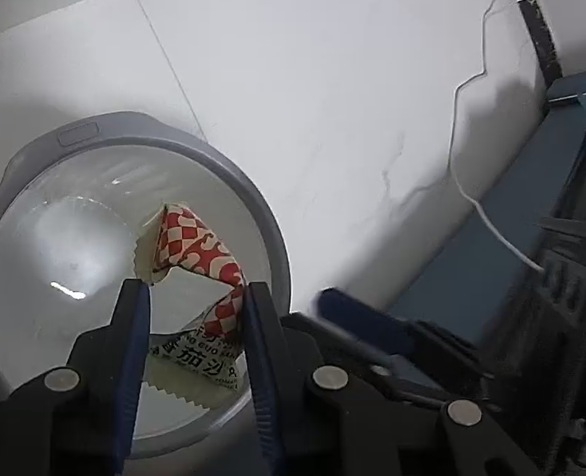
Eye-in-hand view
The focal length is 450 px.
Tell me the distance from the viewpoint to the spot at (49, 418). Around 0.057m.
Find the depth of the spot at (325, 124). It's roughly 0.624m from the lens.
Say whether the spot at (25, 61) sits closer to the lens than the spot at (30, 398) does. (yes/no) no
Range to the spot at (451, 262)? I'd estimate 0.718m.
In the actual world, the spot at (325, 124) is how far from the spot at (451, 262)? Best guess: 0.315m.
Need depth of the spot at (522, 229) from the camera. Its depth is about 0.672m.
